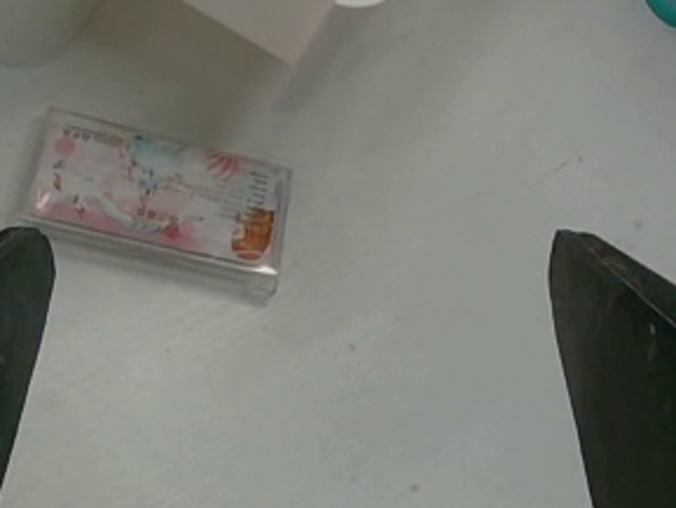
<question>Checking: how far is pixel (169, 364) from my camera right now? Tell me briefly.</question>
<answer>I'd say 39.4 centimeters.</answer>
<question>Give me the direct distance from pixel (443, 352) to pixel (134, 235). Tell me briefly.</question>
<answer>It's about 15.4 centimeters.</answer>
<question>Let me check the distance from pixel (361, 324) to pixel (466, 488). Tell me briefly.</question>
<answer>I'd say 8.5 centimeters.</answer>
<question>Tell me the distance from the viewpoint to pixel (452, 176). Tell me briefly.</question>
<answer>About 48.2 centimeters.</answer>
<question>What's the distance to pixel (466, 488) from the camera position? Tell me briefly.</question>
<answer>I'd say 41.9 centimeters.</answer>
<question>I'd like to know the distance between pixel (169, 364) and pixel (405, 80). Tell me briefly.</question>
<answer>About 20.4 centimeters apart.</answer>
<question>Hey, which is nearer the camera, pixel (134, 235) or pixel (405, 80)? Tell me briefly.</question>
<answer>Pixel (134, 235) sits closer.</answer>
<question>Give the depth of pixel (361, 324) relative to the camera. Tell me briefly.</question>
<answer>Approximately 43.2 centimeters.</answer>
